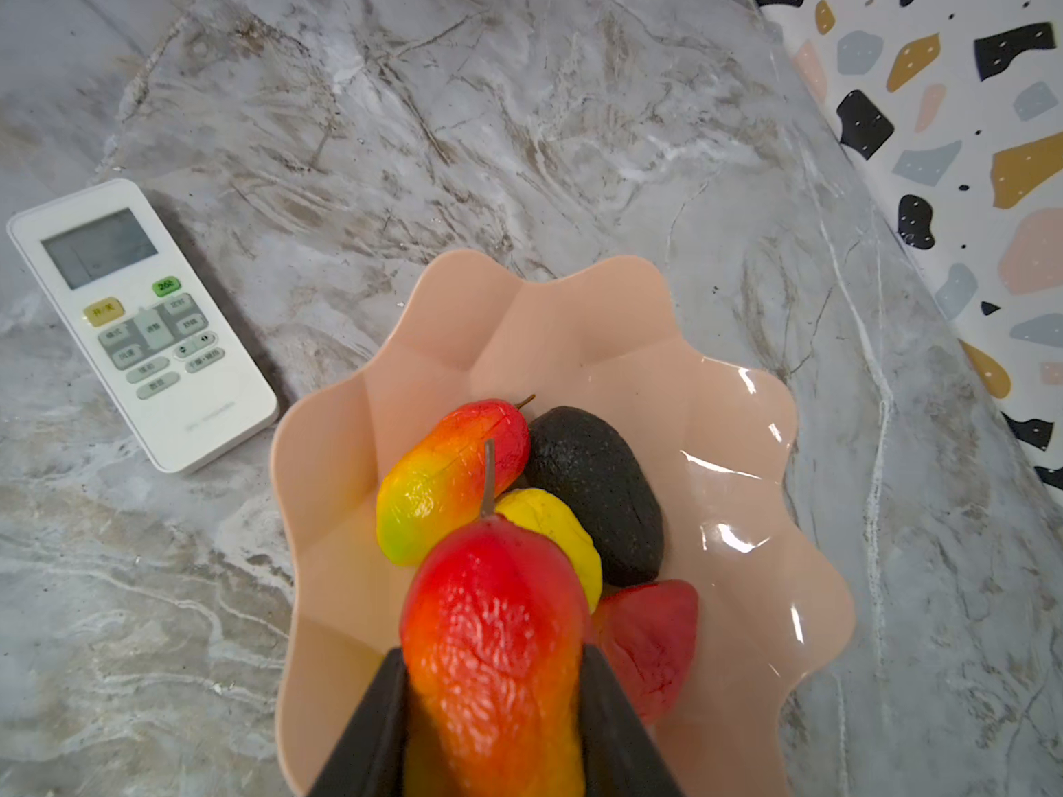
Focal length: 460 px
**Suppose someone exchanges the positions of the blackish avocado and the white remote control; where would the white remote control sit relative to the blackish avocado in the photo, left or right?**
right

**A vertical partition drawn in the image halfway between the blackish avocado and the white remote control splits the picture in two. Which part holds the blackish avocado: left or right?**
right

